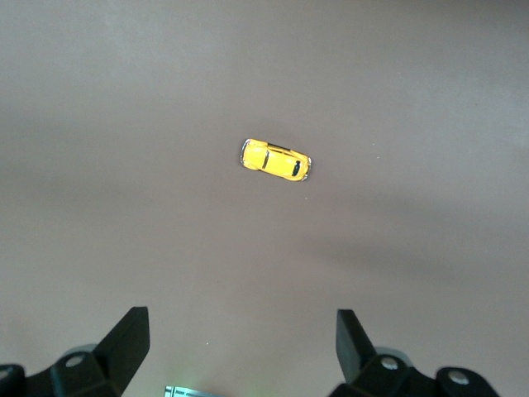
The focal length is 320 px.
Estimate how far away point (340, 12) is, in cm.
46.3
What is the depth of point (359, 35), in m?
0.471
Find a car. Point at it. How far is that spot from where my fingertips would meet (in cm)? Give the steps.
Where the fingertips would meet: at (245, 316), depth: about 16.4 cm
Car: at (276, 160), depth: about 49.5 cm
Ahead = object depth - fingertip depth = 49.5 - 16.4 = 33.1 cm
Right of the fingertips: about 2.6 cm
Down from the fingertips: about -12.1 cm
Total distance = sqrt(ahead^2 + right^2 + down^2) = sqrt(33.1^2 + 2.6^2 + (-12.1)^2) = 35.3 cm
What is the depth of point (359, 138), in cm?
51.3
